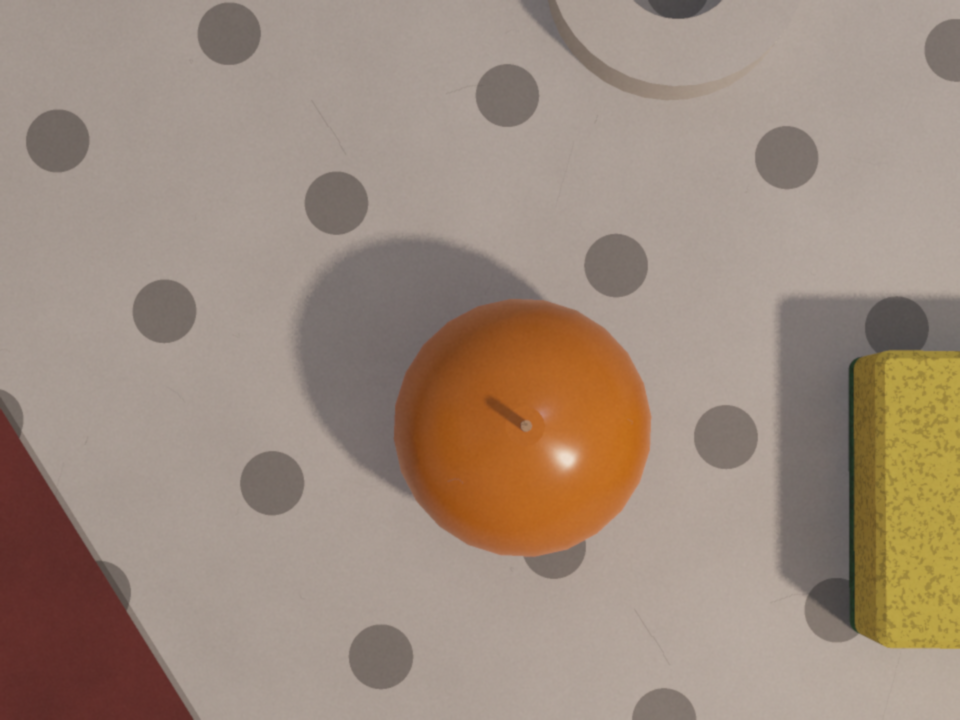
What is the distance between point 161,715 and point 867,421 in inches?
36.75

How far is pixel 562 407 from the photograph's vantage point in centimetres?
40.7

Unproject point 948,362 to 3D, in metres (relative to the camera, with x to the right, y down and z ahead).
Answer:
(0.114, 0.001, 0.430)

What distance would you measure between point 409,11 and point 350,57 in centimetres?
2.0

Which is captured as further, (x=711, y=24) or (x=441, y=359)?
(x=711, y=24)

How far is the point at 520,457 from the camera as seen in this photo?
406mm

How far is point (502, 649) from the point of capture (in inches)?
18.16

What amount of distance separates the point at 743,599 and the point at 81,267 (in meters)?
0.195

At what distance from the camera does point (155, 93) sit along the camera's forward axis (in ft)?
1.536

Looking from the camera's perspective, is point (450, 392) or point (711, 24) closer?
point (450, 392)

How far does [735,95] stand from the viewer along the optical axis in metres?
0.468

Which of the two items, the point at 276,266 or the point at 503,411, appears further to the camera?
the point at 276,266

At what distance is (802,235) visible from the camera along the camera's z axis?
1.530 feet

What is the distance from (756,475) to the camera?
463mm

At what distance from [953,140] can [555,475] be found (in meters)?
0.150

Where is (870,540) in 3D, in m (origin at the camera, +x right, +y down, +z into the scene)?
(0.097, 0.045, 0.436)

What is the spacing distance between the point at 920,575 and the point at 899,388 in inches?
1.80

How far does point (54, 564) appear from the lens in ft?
4.215

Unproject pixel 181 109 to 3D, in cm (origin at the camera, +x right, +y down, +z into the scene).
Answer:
(-7.9, -6.7, 46.8)

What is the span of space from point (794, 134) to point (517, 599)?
0.470 feet

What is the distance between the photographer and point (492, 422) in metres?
0.406
